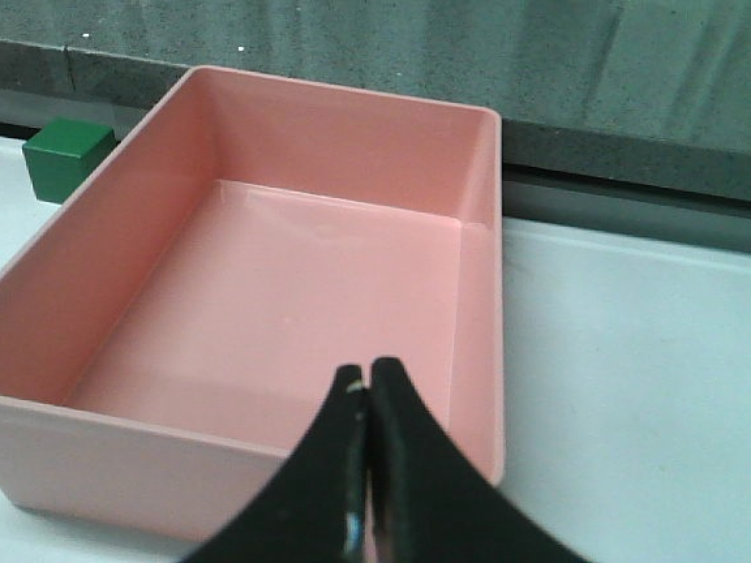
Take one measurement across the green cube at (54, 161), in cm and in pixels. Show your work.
True size ≈ 6.6 cm
Opposite edges: (32, 184), (92, 124)
Apparent size = √((92 - 32)² + (184 - 124)²) = 85 px
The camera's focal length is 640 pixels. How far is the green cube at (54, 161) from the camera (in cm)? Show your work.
Depth = focal length × true size / apparent size = 640 × 6.6 / 85 = 49.7 cm
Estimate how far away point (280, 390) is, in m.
0.384
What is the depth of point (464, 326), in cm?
40.4
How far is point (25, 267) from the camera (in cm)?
32.1
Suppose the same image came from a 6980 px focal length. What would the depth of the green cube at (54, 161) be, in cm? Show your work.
Depth = focal length × true size / apparent size = 6980 × 6.6 / 85 = 542.0 cm
